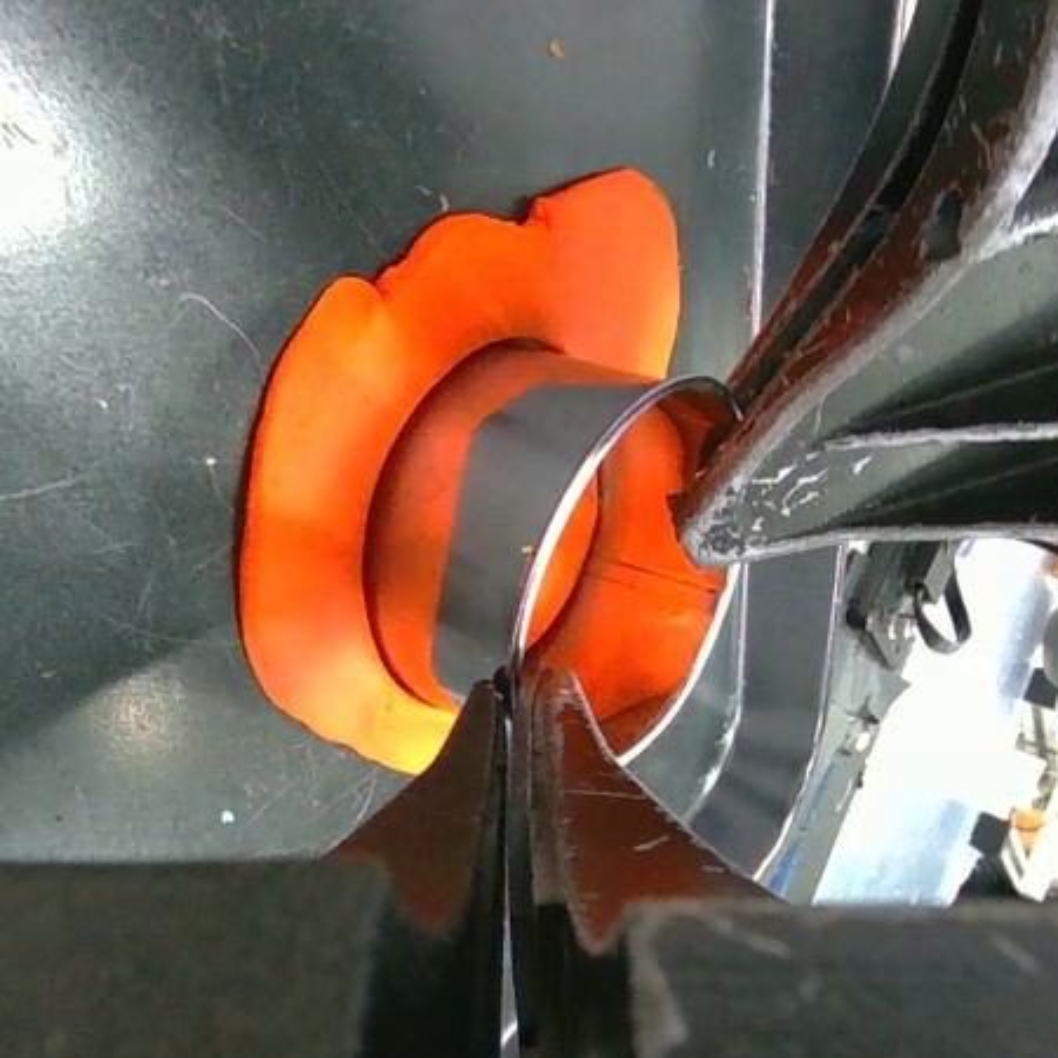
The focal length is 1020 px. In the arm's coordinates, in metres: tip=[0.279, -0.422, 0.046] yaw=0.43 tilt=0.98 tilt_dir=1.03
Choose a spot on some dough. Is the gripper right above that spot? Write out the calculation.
Dough: pixel (323, 471)
Going straight down, the gripper lands at: (410, 650)
Error right in the picture ≈ -0.011 m
Error up in the picture ≈ 0.031 m
Picture right, in the arm's axes = (cos(yaw), sin(yaw)) = (cos(0.43), sin(0.43)) = (0.909, 0.417)
Picture up, in the arm's axes = (-sin(yaw), cos(yaw)) = (-0.417, 0.909)
Move = error right × picture right + error up × picture up = -0.011 × (0.909, 0.417) + 0.031 × (-0.417, 0.909) = (-0.023, 0.024) m
Target = tip + move = (0.279, -0.422) + (-0.023, 0.024) = (0.256, -0.398) m
Length of the move = √((-0.023)² + 0.024²) = 0.033 m
Lined up (within 0.02 m)? 0.033 ≥ 0.02, so no
